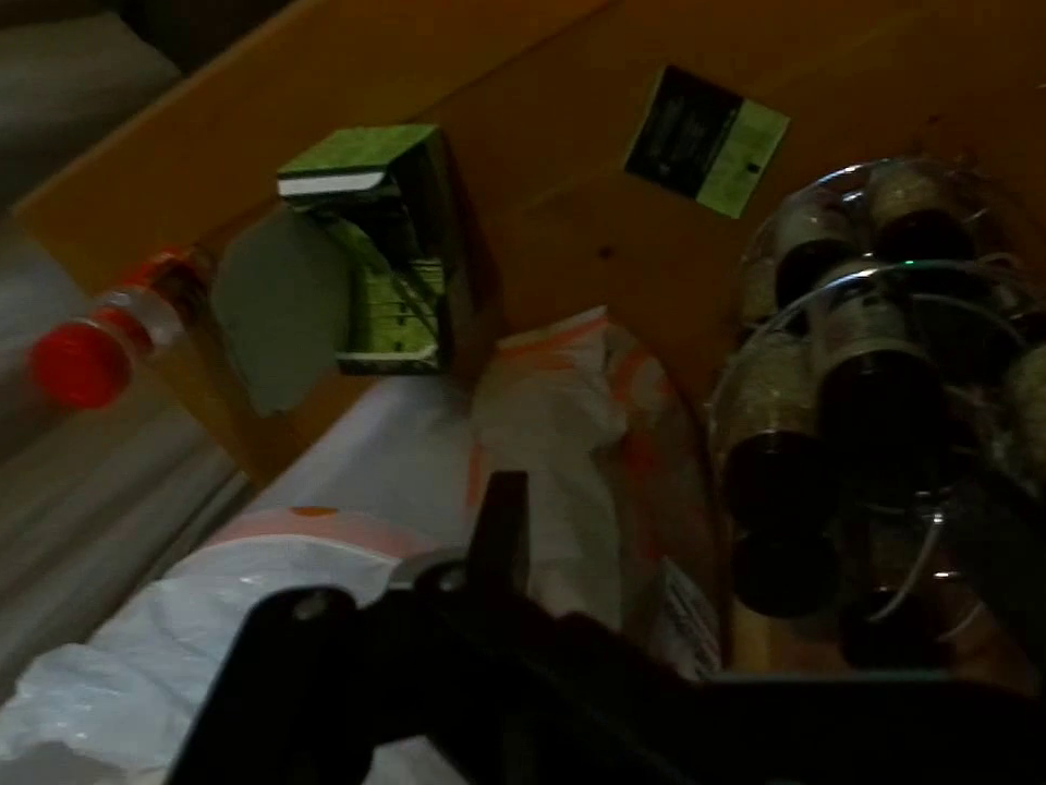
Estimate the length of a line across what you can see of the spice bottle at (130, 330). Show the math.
Physical span: about 4.9 cm
Edge pixels: (103, 293), (149, 357)
Span in the image = sqrt((149 - 103)^2 + (357 - 293)^2) = 79 px
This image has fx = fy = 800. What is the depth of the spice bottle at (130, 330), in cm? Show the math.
Depth = focal length * physical span / span in the image = 800 * 4.9 / 79 = 49.6 cm
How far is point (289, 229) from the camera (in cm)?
45.9
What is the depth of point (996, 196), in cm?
45.1
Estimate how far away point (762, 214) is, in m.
0.487
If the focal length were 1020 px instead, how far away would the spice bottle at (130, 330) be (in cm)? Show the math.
Depth = focal length * physical span / span in the image = 1020 * 4.9 / 79 = 63.3 cm
